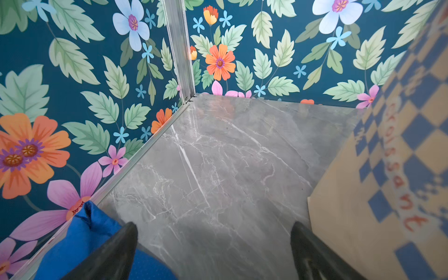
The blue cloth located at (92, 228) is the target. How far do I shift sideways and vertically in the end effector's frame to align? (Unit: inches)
The gripper should go 5.0 inches left and 2.4 inches down.
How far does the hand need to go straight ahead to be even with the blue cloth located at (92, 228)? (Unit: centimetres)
Around 4.8 centimetres forward.
